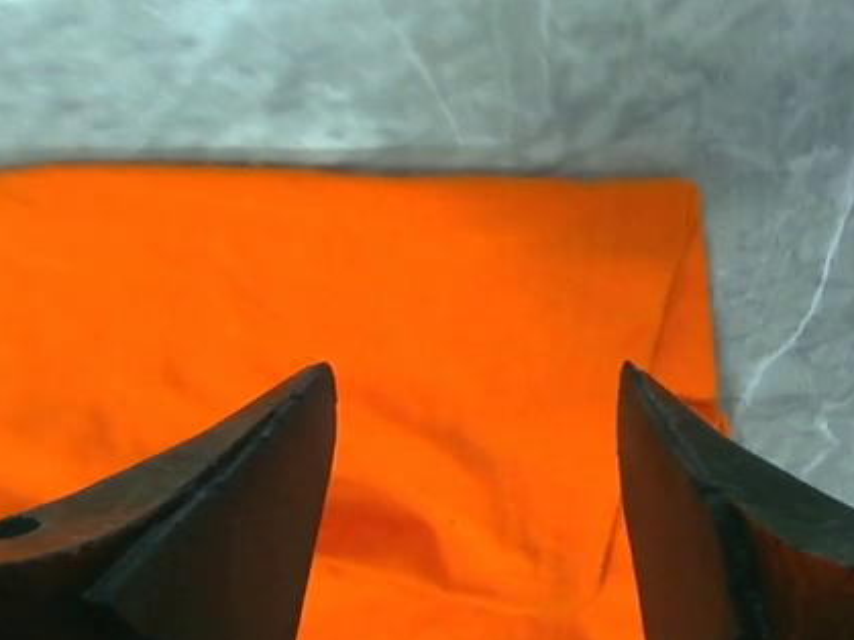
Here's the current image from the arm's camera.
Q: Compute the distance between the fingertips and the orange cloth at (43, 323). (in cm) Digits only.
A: 14.2
